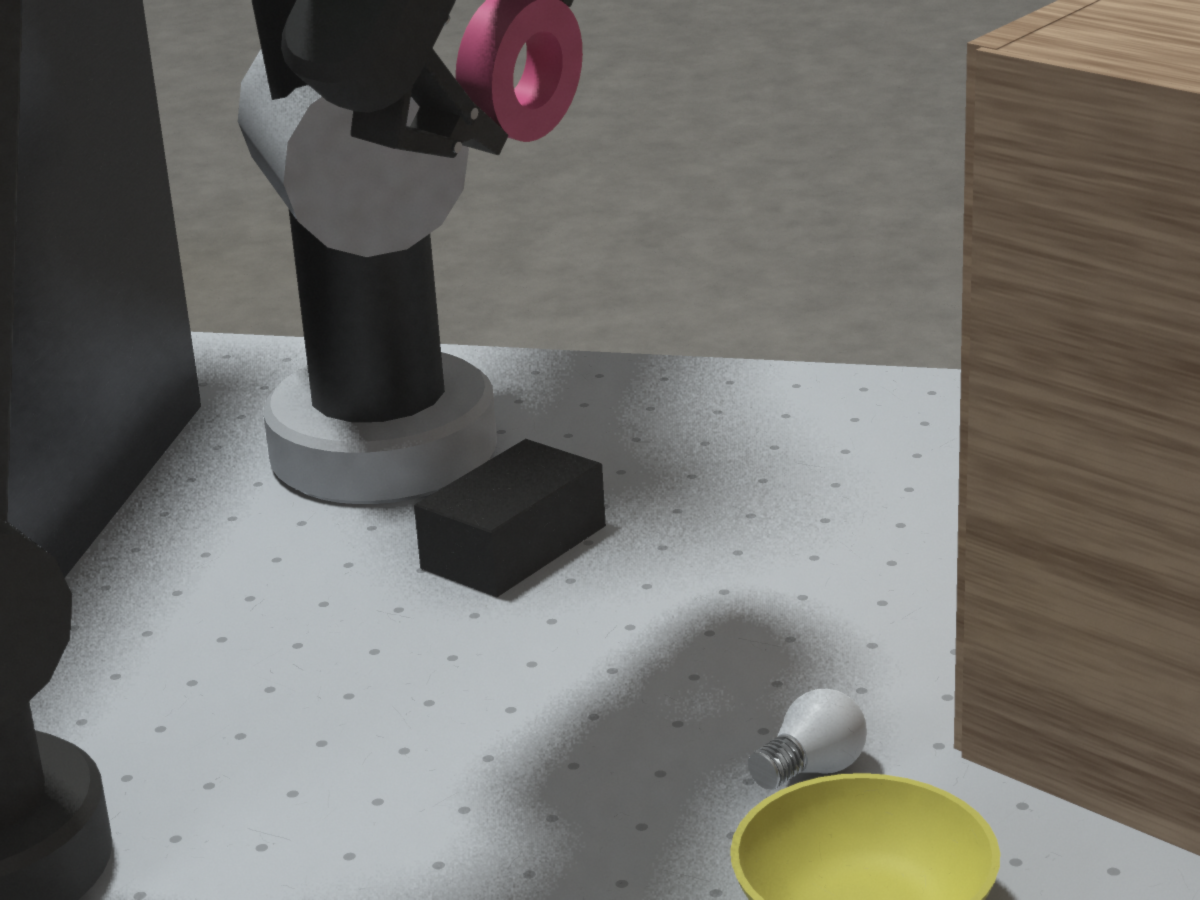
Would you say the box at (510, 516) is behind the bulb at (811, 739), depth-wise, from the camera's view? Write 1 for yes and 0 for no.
1
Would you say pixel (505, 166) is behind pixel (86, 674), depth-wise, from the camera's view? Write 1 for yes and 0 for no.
1
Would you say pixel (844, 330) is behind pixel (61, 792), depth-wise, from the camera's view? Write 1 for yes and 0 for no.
1
